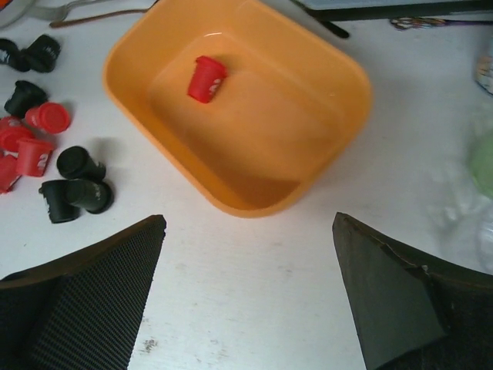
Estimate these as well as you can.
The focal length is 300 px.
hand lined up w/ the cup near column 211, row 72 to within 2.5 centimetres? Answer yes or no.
no
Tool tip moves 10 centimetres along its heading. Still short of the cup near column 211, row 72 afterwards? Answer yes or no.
yes
